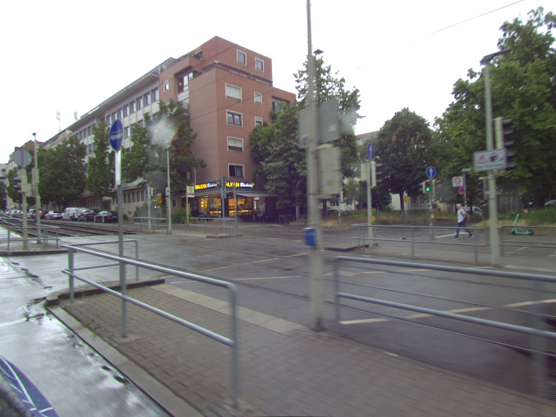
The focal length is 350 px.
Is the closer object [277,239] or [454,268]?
[454,268]

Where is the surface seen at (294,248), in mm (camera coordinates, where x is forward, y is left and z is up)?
(12900, -603, -1458)

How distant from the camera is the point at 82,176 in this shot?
59.9 meters

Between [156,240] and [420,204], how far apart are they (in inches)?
2157

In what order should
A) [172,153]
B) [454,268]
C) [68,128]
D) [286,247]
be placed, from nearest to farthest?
[454,268], [286,247], [172,153], [68,128]

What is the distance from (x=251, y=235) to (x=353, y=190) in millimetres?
29808

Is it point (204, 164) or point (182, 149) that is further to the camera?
point (182, 149)

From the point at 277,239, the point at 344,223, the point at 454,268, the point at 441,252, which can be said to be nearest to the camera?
the point at 454,268

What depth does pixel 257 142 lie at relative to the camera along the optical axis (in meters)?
37.5

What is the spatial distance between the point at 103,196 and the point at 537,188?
2043 inches

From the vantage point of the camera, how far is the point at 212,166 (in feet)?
120

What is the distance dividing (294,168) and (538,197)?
69.0ft

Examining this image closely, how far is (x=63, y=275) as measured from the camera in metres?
8.51

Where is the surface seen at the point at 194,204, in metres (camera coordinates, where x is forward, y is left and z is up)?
(40.24, 9.56, 0.49)

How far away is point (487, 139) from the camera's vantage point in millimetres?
20627

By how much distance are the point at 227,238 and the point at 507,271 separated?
41.7ft

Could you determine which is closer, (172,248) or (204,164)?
(172,248)

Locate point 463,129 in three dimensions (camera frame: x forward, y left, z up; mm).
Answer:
(20030, -10981, 4515)

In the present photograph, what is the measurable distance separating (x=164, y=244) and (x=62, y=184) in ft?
169

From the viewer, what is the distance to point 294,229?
26.6m

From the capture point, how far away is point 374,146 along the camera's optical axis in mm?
40765

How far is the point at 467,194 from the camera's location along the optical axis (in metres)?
20.6

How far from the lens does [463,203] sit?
54.9 ft
